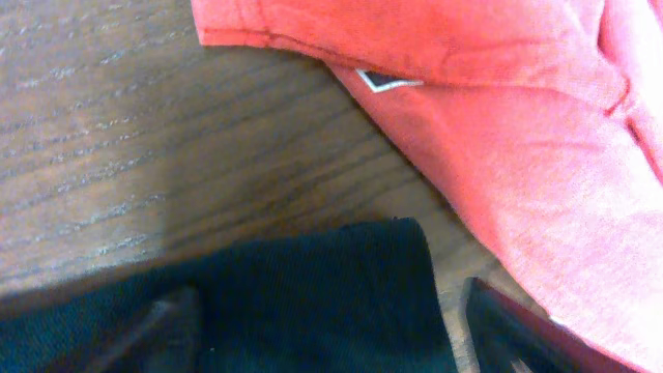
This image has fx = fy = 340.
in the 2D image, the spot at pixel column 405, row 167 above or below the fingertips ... above
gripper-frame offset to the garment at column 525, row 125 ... right: 6 centimeters, up: 5 centimeters, forward: 3 centimeters
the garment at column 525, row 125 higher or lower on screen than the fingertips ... higher
